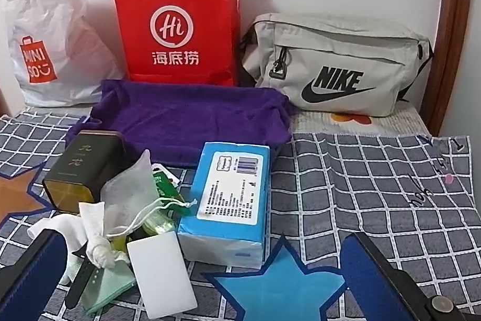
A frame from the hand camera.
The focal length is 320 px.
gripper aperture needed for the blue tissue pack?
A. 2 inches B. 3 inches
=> B
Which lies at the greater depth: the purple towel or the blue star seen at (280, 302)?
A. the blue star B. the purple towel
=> B
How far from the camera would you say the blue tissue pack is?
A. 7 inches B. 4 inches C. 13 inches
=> C
